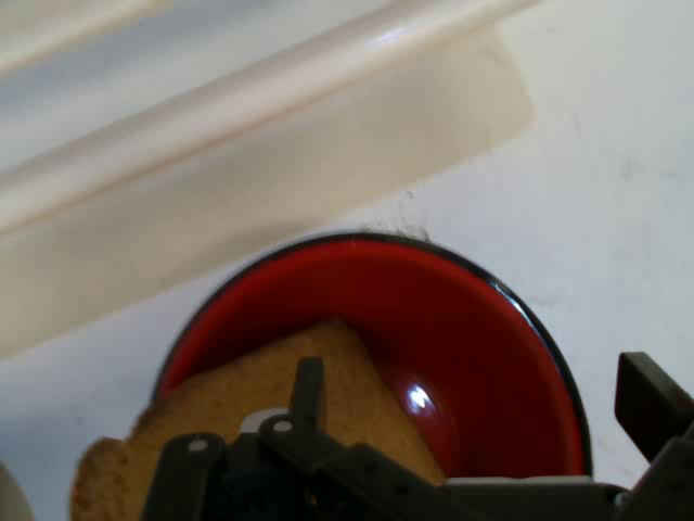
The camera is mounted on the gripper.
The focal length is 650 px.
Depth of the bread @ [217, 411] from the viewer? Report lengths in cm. 22.3 cm
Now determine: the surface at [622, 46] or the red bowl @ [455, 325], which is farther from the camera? the surface at [622, 46]
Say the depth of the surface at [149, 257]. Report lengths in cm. 32.1 cm
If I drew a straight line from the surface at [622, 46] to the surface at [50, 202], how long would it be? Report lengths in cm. 26.8 cm
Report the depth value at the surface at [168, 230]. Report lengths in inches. 12.7 in
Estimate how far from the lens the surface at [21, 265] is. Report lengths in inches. 12.9 in
